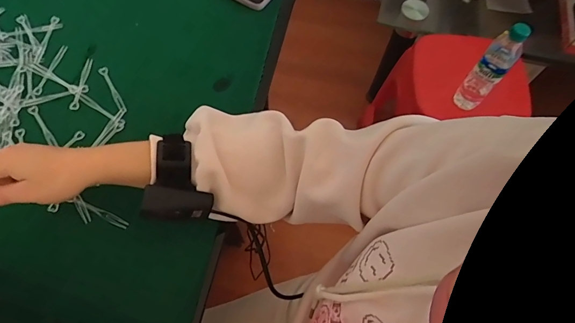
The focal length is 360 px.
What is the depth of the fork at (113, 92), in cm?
50.7
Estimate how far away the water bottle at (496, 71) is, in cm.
78.5
